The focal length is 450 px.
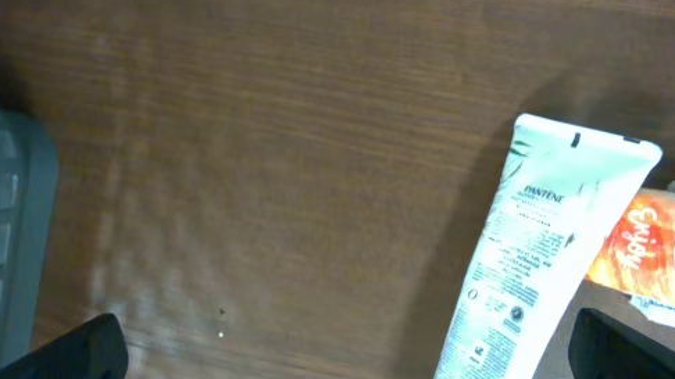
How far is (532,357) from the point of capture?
22.4cm

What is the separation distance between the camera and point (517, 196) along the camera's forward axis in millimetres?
242

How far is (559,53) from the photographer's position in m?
0.260

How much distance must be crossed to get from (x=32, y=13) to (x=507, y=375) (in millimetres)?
393

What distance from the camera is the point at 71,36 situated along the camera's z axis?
32.3cm

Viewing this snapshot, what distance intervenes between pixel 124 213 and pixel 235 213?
0.084 m

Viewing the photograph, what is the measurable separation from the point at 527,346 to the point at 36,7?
392 millimetres

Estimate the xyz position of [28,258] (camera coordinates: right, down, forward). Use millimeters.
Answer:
(-215, 48, 319)

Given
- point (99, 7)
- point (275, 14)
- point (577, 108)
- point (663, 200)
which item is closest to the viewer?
point (663, 200)

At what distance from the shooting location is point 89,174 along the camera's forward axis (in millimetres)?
327

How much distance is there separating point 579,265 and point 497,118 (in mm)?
98

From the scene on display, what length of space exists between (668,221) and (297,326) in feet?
0.726

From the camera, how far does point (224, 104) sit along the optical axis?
303 mm

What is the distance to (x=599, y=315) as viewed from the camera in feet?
0.285

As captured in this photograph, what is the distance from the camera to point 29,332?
1.112ft

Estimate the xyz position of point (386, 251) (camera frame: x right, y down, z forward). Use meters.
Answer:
(0.032, 0.040, 0.288)

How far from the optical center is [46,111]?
1.084ft

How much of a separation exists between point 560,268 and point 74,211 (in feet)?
1.055

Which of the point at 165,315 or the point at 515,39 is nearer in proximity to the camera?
the point at 515,39

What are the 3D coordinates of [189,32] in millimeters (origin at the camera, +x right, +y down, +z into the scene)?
(-100, -107, 305)

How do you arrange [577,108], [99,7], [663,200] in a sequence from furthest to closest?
[99,7] > [577,108] > [663,200]

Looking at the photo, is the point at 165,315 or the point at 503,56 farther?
the point at 165,315

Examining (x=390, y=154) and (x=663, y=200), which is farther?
(x=390, y=154)
